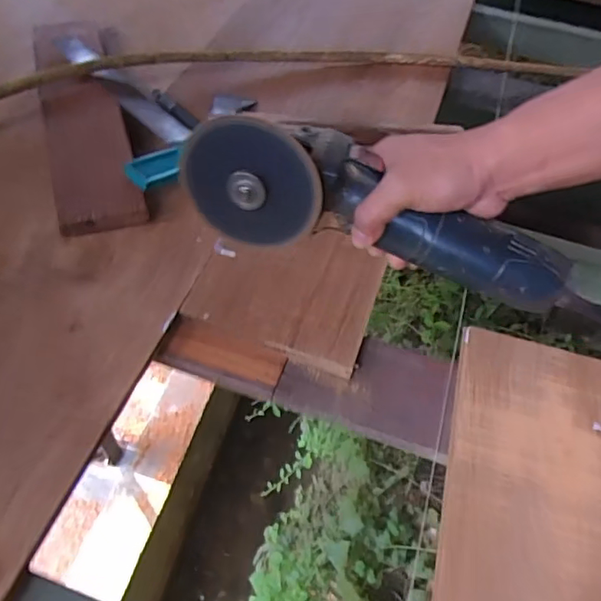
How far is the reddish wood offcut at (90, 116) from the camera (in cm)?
63.2
